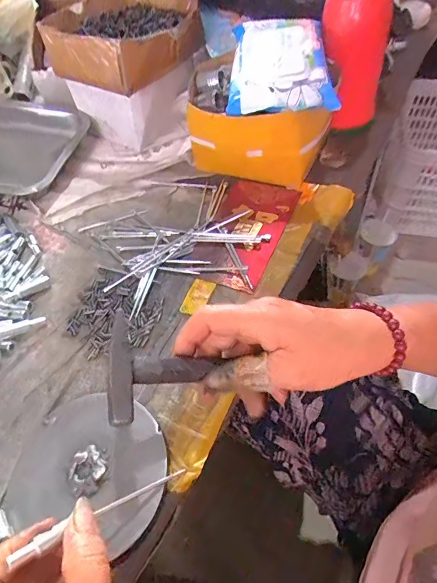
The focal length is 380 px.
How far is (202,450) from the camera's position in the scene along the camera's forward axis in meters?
0.31

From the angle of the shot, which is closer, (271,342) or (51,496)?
(271,342)

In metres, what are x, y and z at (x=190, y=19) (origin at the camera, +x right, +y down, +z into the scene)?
(-0.034, -0.332, 0.467)

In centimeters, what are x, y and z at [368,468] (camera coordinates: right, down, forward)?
(16.3, 19.2, 41.3)

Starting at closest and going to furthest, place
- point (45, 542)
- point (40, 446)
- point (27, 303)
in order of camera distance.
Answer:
point (45, 542) → point (40, 446) → point (27, 303)

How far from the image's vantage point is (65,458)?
313 millimetres

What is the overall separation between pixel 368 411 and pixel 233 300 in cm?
20.1

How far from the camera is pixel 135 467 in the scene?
299 mm

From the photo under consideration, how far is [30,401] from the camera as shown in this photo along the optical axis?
35.5 centimetres

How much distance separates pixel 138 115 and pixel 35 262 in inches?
9.76

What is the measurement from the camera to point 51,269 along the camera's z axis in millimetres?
455

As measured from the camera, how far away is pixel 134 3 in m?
0.54

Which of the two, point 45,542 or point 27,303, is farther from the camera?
point 27,303

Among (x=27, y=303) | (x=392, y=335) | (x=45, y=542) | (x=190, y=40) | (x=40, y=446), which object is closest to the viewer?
(x=45, y=542)

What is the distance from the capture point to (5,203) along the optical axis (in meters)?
0.53

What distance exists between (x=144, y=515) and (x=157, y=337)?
0.509 feet

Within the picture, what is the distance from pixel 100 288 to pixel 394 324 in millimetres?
299

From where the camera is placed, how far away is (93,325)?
1.296 ft

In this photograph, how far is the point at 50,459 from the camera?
0.32 m

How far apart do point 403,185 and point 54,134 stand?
3.221 feet

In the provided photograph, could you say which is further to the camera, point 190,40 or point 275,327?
point 190,40

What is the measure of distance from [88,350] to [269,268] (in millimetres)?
205

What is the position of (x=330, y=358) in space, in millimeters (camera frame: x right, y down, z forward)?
(77, 47, 264)
